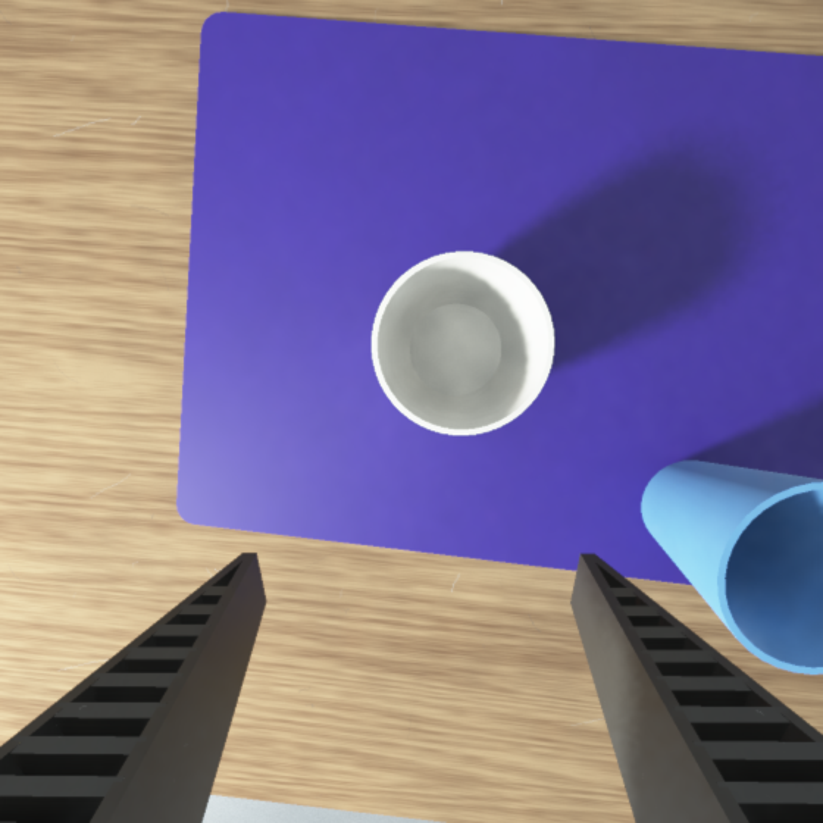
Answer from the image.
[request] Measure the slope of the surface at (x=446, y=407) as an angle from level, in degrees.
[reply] 76
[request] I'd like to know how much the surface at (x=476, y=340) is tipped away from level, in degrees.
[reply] 0
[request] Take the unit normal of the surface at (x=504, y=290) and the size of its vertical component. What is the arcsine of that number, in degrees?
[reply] 6
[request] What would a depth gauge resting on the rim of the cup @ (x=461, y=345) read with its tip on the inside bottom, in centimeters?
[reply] 7.2
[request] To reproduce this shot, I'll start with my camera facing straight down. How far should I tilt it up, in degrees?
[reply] 7
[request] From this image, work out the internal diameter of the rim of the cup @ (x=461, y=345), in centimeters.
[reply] 7.9
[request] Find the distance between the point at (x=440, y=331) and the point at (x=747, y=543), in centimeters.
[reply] 21.9
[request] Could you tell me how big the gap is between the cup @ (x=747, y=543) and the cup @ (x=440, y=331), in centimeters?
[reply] 9.5
